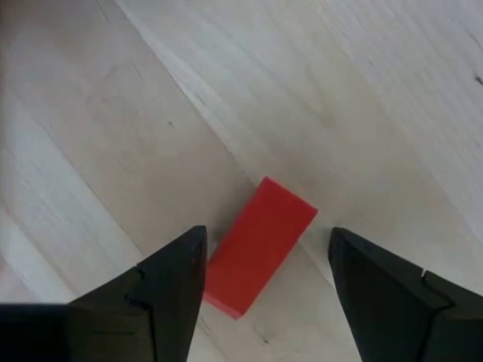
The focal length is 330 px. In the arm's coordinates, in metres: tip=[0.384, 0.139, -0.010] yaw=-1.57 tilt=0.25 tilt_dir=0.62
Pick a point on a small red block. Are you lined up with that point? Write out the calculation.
Small red block: at (258, 246)
Where the gripper would land: (270, 241)
Offset right in the picture ≈ -0.004 m
Offset up in the picture ≈ 0.000 m
Picture right, in the arm's axes = (cos(yaw), sin(yaw)) = (cos(-1.57), sin(-1.57)) = (0.001, -1.000)
Picture up, in the arm's axes = (-sin(yaw), cos(yaw)) = (1.000, 0.001)
Move = offset right × picture right + offset up × picture up = -0.004 × (0.001, -1.000) + 0.000 × (1.000, 0.001) = (0.000, 0.004) m
Goal = tip + move = (0.384, 0.139) + (0.000, 0.004) = (0.384, 0.143) m
Length of the move = √(0.000² + 0.004²) = 0.004 m
Lined up (within 0.02 m)? 0.004 < 0.02, so yes
